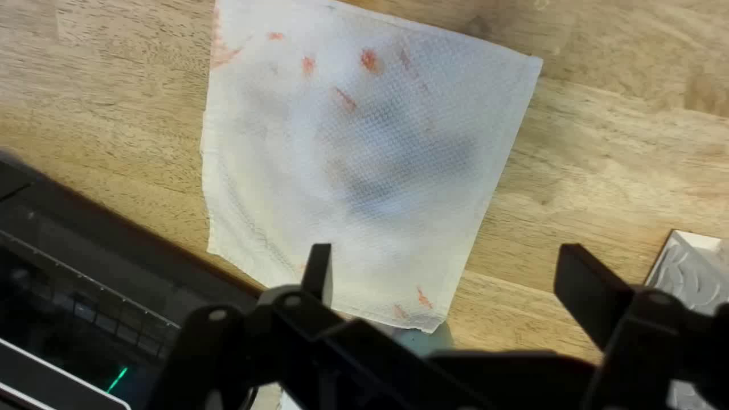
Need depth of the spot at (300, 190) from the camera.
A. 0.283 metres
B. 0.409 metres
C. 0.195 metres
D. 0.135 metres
B. 0.409 metres
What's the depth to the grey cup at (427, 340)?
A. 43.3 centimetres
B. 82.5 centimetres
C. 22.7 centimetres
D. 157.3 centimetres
A. 43.3 centimetres
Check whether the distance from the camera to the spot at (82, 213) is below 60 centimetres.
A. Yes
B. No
A. Yes
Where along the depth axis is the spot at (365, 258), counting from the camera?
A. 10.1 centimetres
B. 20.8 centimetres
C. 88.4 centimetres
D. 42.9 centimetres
D. 42.9 centimetres
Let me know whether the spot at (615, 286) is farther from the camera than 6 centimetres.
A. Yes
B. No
A. Yes
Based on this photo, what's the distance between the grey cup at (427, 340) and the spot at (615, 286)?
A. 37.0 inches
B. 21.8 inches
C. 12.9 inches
C. 12.9 inches
